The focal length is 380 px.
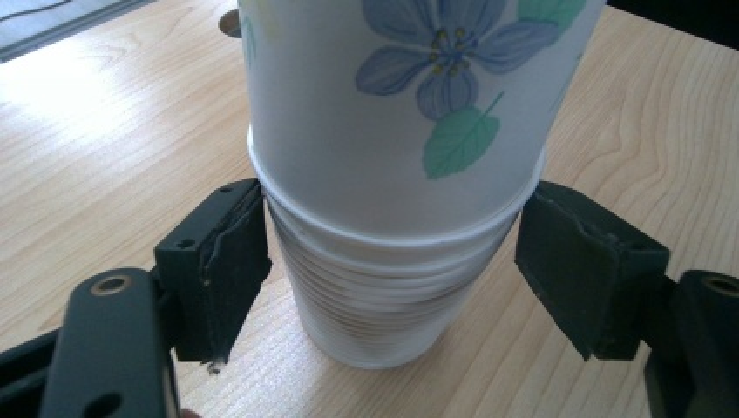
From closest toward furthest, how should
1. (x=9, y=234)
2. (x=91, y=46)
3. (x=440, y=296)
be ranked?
1. (x=440, y=296)
2. (x=9, y=234)
3. (x=91, y=46)

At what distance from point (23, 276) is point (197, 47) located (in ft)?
0.629

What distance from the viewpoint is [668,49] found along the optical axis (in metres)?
0.321

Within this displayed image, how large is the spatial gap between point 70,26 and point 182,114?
0.481ft

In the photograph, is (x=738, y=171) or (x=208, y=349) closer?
(x=208, y=349)

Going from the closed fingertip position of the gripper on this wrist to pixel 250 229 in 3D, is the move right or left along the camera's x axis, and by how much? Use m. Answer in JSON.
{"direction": "left", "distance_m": 0.038}

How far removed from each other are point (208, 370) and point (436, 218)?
135 mm

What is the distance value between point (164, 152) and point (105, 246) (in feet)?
0.215

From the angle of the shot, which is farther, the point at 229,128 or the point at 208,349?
the point at 229,128

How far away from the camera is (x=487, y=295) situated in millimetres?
185

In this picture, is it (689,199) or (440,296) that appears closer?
(440,296)

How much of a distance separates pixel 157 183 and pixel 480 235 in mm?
199

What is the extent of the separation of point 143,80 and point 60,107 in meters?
0.052

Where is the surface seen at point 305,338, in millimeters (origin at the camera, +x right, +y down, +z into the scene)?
(-29, 58, 169)

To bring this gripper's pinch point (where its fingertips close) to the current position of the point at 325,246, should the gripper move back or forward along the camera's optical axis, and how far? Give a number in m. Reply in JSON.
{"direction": "back", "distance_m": 0.036}

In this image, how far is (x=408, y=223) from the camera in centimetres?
6.8

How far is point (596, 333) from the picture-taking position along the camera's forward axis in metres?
0.075

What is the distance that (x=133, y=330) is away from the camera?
2.27 inches

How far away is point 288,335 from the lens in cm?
16.9

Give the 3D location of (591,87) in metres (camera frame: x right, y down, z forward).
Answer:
(0.168, -0.092, 0.284)

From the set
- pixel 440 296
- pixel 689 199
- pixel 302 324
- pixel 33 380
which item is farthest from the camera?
pixel 689 199

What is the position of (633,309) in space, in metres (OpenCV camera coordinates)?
(0.051, 0.019, 0.072)

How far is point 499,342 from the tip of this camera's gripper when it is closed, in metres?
0.098

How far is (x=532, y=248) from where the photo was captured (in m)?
0.095

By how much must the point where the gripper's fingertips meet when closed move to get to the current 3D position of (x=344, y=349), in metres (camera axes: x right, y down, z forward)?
(-0.020, 0.051, 0.033)

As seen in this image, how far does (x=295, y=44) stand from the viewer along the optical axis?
0.050m

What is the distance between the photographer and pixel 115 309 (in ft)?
0.202
